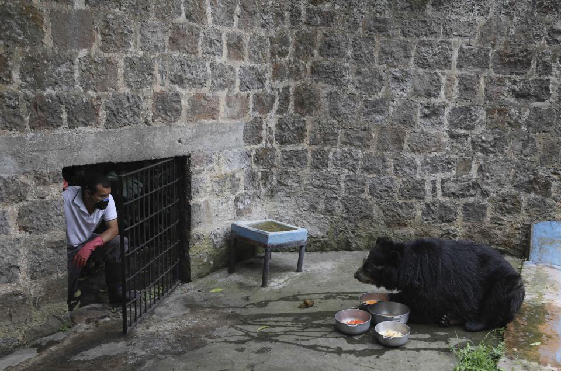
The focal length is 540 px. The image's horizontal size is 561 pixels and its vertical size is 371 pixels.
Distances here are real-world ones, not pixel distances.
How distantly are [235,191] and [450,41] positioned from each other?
2.99 m

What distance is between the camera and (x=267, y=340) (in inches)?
177

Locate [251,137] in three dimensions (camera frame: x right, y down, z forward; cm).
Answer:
(-34, -57, 630)

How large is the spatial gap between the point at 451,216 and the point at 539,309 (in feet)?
6.08

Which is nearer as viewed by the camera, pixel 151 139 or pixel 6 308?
pixel 6 308

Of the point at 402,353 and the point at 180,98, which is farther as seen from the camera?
the point at 180,98

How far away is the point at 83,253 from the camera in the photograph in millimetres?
5074

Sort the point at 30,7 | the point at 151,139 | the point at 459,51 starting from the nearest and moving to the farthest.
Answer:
the point at 30,7 → the point at 151,139 → the point at 459,51

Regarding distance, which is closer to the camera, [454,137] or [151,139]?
[151,139]

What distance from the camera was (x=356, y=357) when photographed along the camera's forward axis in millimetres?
4137

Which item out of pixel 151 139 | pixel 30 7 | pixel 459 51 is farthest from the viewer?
pixel 459 51

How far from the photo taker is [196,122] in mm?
5555

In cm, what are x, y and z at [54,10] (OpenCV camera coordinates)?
(-180, -139, 426)

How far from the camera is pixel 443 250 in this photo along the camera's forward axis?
4.60 meters

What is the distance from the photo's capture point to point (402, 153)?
6.39 m

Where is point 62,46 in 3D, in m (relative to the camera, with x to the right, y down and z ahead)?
(-1.77, -1.13, 4.36)

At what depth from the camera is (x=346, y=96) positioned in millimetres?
6355

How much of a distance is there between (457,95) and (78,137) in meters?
4.15

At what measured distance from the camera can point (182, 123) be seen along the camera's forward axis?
17.8 ft

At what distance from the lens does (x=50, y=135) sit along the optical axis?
4395 millimetres

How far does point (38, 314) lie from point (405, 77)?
14.9 feet

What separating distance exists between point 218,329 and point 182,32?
2.84 m

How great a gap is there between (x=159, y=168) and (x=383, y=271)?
2487mm
